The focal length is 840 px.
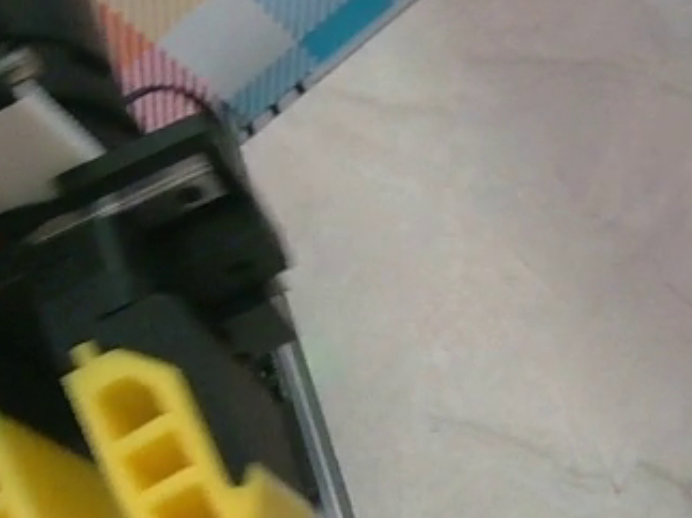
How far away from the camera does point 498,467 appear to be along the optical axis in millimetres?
454

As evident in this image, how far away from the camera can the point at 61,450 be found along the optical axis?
179mm

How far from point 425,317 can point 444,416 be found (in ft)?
0.23

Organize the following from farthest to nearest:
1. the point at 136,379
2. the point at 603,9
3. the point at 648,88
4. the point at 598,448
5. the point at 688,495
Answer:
the point at 603,9, the point at 648,88, the point at 598,448, the point at 688,495, the point at 136,379

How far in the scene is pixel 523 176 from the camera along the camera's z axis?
0.53 m

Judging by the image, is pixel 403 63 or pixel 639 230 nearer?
pixel 639 230

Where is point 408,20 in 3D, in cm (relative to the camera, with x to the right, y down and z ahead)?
(5.0, -18.6, 67.2)

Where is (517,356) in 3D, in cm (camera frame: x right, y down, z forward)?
(10.0, 5.6, 47.9)

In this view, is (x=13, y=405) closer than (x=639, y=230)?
Yes

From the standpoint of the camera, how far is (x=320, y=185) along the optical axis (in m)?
0.65

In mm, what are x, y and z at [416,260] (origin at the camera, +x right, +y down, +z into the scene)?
(48, 1, 558)

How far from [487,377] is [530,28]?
255mm

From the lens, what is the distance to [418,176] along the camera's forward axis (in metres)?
0.59

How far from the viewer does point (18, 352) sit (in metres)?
0.18

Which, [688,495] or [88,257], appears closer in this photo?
[88,257]

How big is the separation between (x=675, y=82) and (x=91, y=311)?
1.403 feet

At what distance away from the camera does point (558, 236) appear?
497 millimetres

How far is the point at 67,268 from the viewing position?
0.17m

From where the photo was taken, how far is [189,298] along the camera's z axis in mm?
197

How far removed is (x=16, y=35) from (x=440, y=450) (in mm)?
344

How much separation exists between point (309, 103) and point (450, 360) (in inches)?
11.31

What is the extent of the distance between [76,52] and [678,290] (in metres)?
0.33

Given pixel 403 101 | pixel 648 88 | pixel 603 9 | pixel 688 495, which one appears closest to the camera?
pixel 688 495
